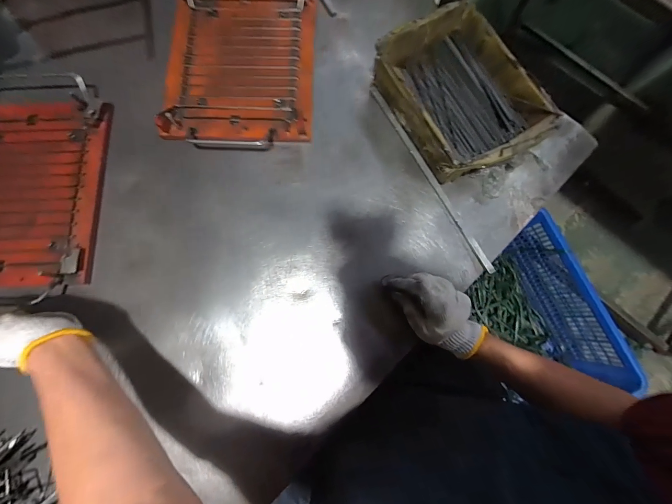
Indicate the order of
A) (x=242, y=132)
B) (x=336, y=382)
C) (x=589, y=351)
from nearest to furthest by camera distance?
(x=336, y=382) < (x=242, y=132) < (x=589, y=351)

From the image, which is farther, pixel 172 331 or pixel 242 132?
pixel 242 132

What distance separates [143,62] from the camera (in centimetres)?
51.0

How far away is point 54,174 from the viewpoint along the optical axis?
462 millimetres

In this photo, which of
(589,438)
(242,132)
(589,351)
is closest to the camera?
(589,438)

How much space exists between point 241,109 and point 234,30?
0.152 meters

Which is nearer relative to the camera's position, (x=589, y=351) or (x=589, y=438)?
(x=589, y=438)

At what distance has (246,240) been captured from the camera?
18.06 inches

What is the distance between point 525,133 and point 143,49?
640 mm

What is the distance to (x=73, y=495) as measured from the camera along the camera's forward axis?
0.818 feet

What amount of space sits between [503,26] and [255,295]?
60.02 inches

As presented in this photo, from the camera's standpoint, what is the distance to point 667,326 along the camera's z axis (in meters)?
1.124

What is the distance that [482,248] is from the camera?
1.504 ft

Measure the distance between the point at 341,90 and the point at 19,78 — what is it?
577 millimetres

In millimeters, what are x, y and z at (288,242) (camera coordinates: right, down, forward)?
(-74, -14, 459)

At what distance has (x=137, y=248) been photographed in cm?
45.4

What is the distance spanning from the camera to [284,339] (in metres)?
0.438

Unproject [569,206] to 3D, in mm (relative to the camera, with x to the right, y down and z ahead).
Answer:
(908, -176, 1162)

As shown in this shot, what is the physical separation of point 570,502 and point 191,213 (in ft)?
1.688

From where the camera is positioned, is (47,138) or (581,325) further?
(581,325)

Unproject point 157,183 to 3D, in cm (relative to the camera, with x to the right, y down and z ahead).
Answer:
(-27.9, -10.7, 46.4)

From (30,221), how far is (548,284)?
4.333 feet

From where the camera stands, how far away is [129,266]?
44.8cm
